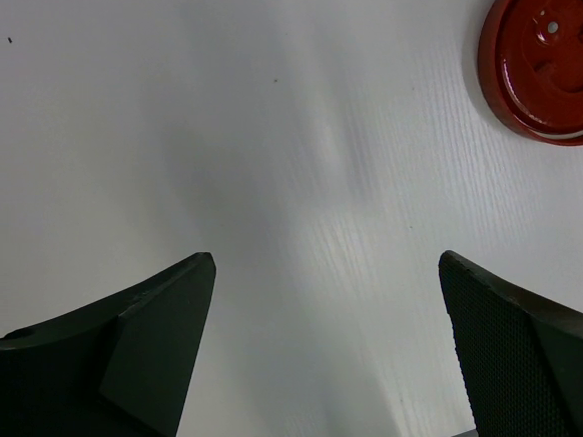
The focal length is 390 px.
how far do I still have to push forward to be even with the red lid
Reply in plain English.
It's 15.4 centimetres.
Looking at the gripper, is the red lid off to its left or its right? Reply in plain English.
It's right for the red lid.
